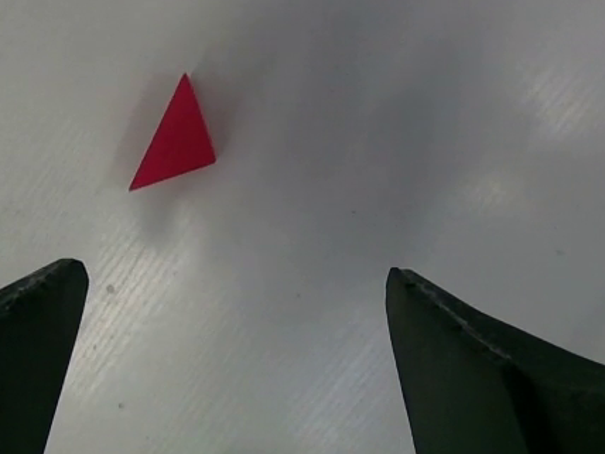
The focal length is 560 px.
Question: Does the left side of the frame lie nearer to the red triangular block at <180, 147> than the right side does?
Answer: yes

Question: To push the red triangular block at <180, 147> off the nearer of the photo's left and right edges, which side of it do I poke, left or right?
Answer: right

